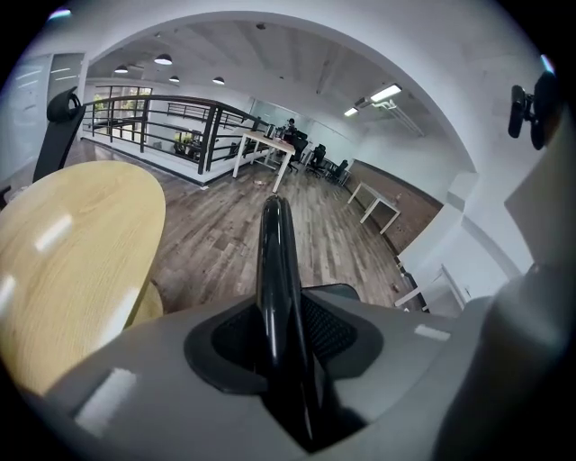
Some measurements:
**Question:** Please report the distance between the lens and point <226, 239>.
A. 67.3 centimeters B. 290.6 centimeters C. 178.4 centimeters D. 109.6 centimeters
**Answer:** D. 109.6 centimeters

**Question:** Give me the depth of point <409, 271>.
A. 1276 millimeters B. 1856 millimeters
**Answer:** B. 1856 millimeters

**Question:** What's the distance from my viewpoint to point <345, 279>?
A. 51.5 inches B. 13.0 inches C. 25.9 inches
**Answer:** A. 51.5 inches

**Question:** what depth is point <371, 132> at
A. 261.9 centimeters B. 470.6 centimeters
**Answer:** B. 470.6 centimeters

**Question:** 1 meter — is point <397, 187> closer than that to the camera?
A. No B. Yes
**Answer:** A. No

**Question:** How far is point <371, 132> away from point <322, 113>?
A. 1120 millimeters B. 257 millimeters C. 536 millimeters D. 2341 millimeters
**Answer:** D. 2341 millimeters

